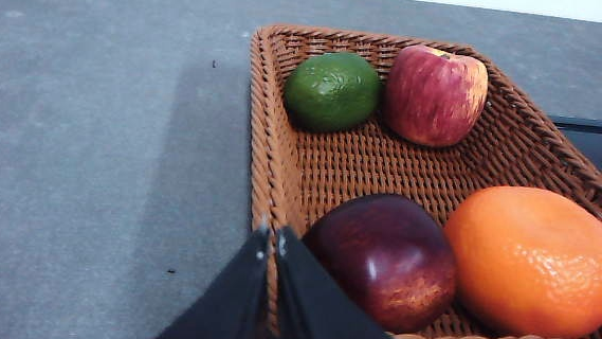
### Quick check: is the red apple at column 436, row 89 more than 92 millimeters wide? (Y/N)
N.

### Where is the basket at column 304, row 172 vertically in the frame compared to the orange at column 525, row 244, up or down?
up

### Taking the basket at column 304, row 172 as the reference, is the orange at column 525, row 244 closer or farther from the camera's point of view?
closer

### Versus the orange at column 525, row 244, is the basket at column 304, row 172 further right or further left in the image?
left

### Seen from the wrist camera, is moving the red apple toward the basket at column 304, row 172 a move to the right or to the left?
left

